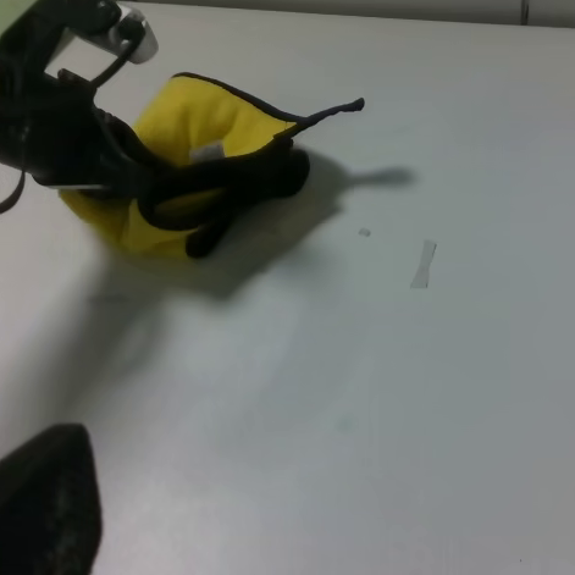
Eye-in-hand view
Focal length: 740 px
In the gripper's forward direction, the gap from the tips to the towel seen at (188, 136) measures 39.4 cm.
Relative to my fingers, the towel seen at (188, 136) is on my left.
